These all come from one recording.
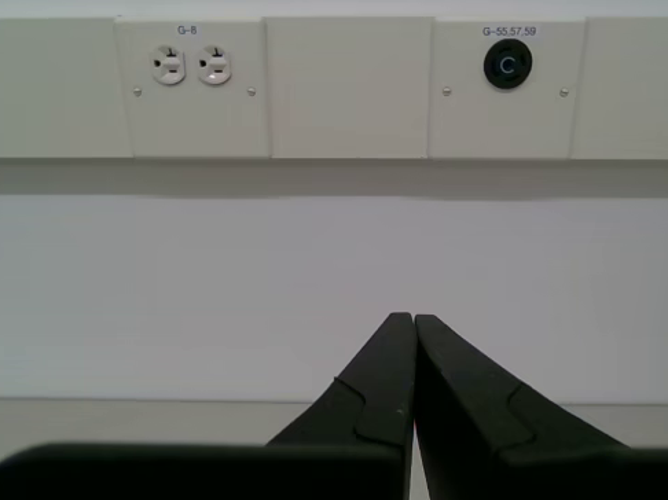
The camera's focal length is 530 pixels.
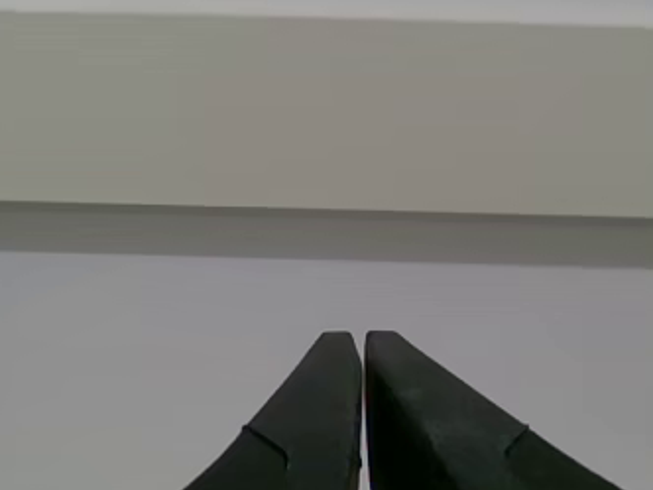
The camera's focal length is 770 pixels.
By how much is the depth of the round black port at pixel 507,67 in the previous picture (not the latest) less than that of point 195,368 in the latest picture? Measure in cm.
11.5cm.
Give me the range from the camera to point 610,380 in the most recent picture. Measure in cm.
About 57.7cm.
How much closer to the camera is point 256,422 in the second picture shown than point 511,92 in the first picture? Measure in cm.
37.0cm.
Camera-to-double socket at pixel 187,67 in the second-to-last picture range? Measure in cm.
About 45.3cm.
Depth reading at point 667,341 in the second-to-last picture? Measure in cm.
About 57.4cm.
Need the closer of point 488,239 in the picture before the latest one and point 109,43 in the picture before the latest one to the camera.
Point 109,43 in the picture before the latest one.
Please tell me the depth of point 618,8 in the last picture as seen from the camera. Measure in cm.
About 48.0cm.
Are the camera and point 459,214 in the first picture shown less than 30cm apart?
No.
